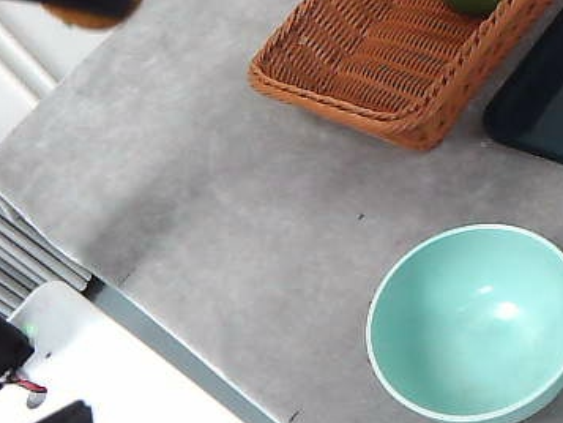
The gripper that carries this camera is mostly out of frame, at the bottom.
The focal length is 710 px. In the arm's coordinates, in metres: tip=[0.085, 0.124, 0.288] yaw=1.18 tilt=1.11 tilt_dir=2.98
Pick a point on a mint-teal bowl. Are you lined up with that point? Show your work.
Mint-teal bowl: at (477, 313)
Spot straight below the gripper: below the image
Gap right in the image ≈ -0.035 m
Gap up in the image ≈ 0.192 m
Image right, in the arm's axes = (cos(yaw), sin(yaw)) = (cos(1.18), sin(1.18)) = (0.381, 0.925)
Image up, in the arm's axes = (-sin(yaw), cos(yaw)) = (-0.925, 0.381)
Move = gap right · image right + gap up · image up = -0.035 · (0.381, 0.925) + 0.192 · (-0.925, 0.381) = (-0.191, 0.041) m
Goal = tip + move = (0.085, 0.124) + (-0.191, 0.041) = (-0.106, 0.165) m
Distance to move = √((-0.191)² + 0.041²) = 0.195 m
Lined up (within 0.02 m)? 0.195 ≥ 0.02, so no
